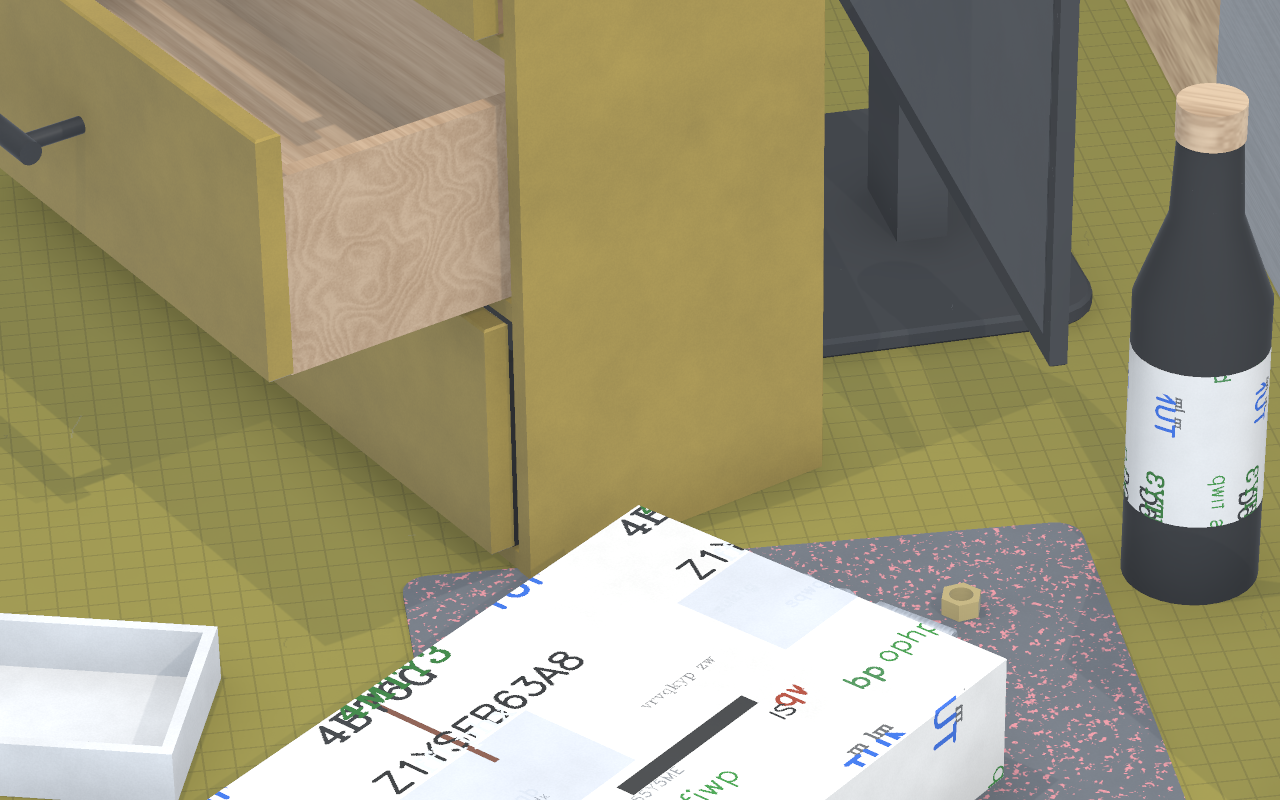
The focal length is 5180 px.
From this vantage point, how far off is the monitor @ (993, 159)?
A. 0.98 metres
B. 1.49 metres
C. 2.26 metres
C
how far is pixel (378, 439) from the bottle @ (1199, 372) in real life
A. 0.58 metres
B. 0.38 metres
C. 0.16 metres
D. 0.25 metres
B
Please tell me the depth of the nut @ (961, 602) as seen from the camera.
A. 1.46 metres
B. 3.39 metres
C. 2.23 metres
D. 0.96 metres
C
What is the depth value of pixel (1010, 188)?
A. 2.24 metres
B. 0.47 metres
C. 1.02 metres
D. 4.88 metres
A
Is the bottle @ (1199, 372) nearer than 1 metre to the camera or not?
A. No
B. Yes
A
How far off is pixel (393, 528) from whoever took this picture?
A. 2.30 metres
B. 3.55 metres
A
